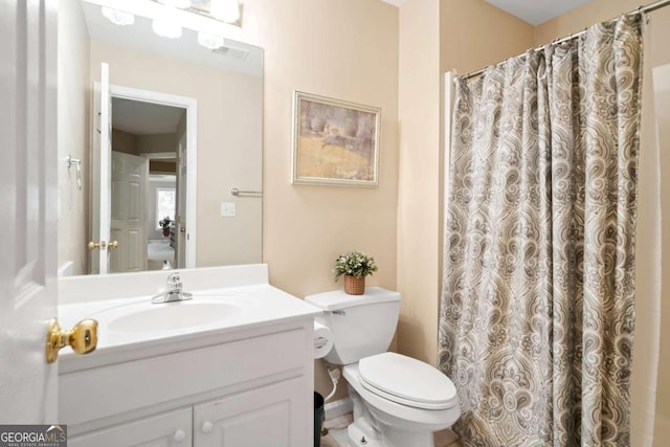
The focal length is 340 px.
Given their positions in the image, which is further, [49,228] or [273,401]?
[273,401]

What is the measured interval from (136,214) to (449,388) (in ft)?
5.03

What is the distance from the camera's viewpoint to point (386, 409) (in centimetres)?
140

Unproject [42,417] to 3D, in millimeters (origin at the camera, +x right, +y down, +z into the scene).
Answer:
(-453, 300, 524)

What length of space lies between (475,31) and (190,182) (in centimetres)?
183

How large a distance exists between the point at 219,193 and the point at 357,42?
3.95 ft

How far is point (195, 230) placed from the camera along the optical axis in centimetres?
157

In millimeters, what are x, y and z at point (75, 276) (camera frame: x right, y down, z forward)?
(-998, 206, 1303)

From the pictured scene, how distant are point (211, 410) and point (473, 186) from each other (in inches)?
58.9

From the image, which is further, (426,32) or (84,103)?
(426,32)

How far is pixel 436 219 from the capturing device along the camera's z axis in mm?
1888

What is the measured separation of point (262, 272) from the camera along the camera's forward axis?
1686 mm

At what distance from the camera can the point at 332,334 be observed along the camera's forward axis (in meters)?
1.55

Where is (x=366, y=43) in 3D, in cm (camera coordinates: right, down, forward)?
(19, -107, 202)

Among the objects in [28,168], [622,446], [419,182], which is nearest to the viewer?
[28,168]

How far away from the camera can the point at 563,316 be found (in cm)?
133

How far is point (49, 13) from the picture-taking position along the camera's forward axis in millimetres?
591

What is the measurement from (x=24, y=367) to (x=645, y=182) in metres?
1.71

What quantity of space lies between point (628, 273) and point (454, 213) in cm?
76

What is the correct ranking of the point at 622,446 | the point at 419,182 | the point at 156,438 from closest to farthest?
1. the point at 156,438
2. the point at 622,446
3. the point at 419,182

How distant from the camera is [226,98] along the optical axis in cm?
162

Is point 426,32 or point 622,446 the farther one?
point 426,32

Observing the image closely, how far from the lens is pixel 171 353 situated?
3.29ft
